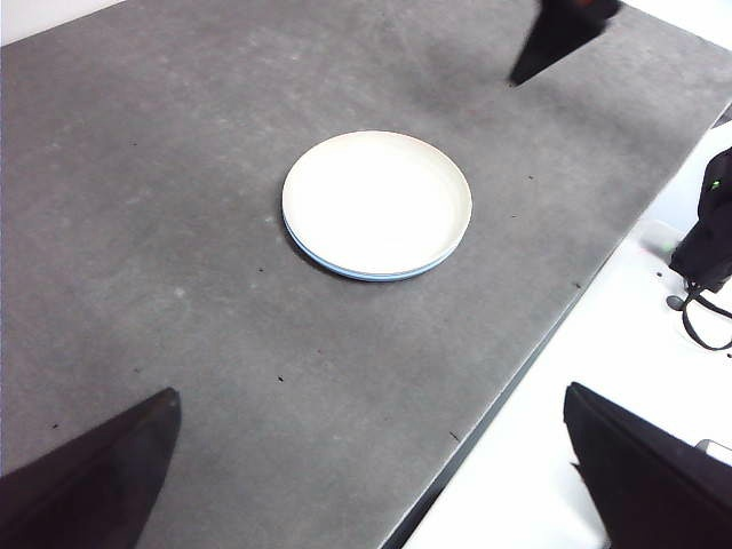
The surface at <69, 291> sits 19 inches from the camera.
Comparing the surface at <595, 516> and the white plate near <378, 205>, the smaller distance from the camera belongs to the surface at <595, 516>.
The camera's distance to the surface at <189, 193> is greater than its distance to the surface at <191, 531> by 8 inches.
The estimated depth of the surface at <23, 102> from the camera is 25 inches.
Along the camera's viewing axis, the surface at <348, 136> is 24 inches out.
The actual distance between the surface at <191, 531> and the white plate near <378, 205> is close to 14 inches.
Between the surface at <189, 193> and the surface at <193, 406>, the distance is 10 inches.
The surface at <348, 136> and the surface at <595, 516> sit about 18 inches from each other.
